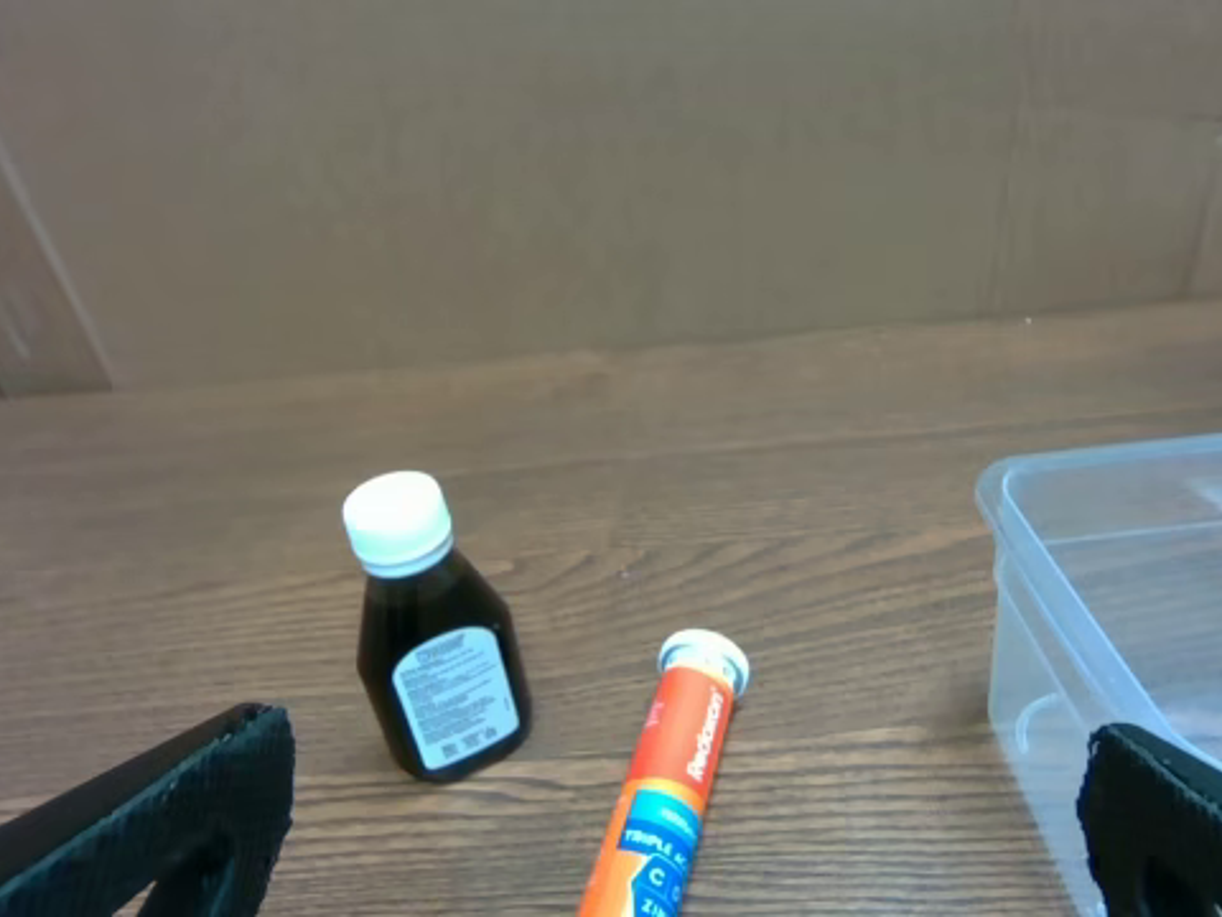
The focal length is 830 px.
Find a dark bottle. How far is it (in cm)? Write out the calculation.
Location: (441, 666)
Edges: (361, 650), (498, 596)
Span in the image = √((498 - 361)² + (650 - 596)²) = 147 px
Real span ≈ 4.6 cm
Depth = focal length · real span / span in the image = 830 · 4.6 / 147 = 26.0 cm
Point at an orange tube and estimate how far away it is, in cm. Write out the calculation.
Location: (650, 839)
Edges: (629, 768), (709, 793)
Span in the image = √((709 - 629)² + (793 - 768)²) = 84 px
Real span ≈ 2.6 cm
Depth = focal length · real span / span in the image = 830 · 2.6 / 84 = 25.7 cm
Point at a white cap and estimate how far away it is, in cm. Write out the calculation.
Location: (395, 518)
Edges: (382, 475), (414, 572)
Span in the image = √((414 - 382)² + (572 - 475)²) = 102 px
Real span ≈ 3.2 cm
Depth = focal length · real span / span in the image = 830 · 3.2 / 102 = 26.0 cm
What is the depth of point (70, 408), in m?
0.608
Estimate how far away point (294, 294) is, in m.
0.587
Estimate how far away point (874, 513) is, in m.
0.413
